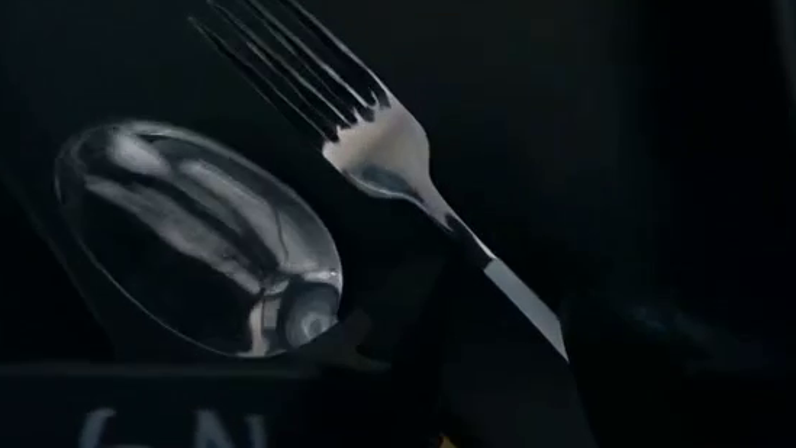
### Sweeping the spoon at [199, 251] closer to the fork at [361, 144]: fingers go on which side of the spoon at [199, 251], right or left, in the camera view?
Left

### Starting at the spoon at [199, 251] in the picture, which horizontal direction leads toward the fork at [361, 144], right or left?
Right

### Using the usual image convention with the origin at the top-left corner, which has a smaller row index: the fork at [361, 144] or the spoon at [199, 251]?
The fork

